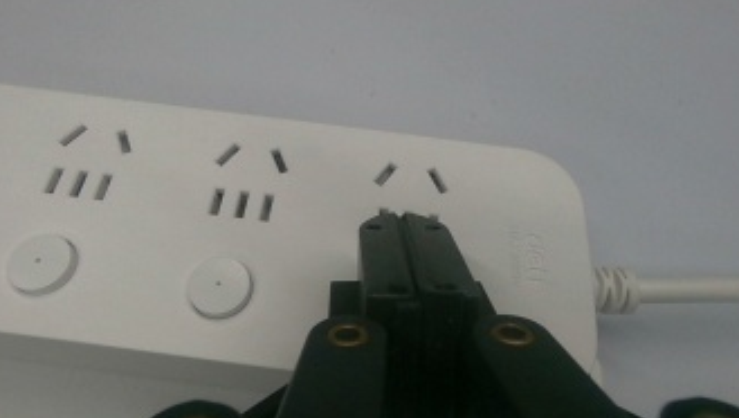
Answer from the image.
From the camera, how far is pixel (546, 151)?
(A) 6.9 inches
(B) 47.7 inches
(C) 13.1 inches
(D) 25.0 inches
(A)
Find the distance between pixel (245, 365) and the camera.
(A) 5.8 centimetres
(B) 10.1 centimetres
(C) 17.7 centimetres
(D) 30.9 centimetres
(B)
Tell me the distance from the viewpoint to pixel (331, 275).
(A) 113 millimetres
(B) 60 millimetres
(A)
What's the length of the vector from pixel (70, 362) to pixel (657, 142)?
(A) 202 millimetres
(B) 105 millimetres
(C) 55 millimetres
(A)
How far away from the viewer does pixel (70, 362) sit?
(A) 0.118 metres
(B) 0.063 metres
(A)
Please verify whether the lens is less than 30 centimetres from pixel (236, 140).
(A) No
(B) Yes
(B)
